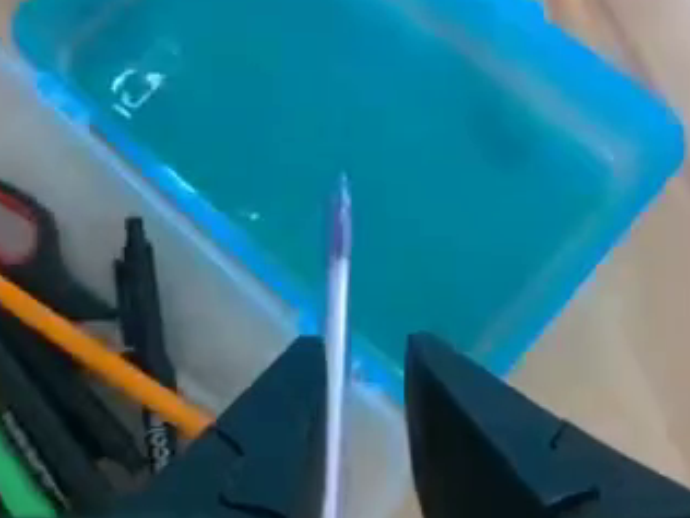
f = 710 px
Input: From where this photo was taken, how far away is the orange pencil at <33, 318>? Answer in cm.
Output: 23.0
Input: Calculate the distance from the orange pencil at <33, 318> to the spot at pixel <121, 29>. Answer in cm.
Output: 12.5
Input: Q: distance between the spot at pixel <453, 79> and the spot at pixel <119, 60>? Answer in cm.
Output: 13.3
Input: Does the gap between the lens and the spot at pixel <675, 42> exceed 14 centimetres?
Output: Yes
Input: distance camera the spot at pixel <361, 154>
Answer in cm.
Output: 27.1
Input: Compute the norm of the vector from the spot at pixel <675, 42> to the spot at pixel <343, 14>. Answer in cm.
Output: 12.8
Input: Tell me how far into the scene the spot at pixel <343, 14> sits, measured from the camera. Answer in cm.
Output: 29.0
